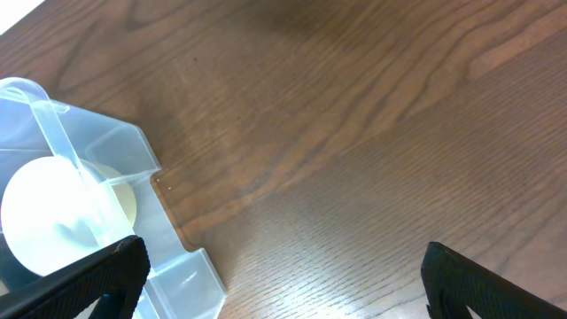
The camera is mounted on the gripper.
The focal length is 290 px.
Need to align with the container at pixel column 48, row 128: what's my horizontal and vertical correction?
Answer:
6.7 in left and 0.2 in up
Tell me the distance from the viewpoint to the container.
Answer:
8.2 in
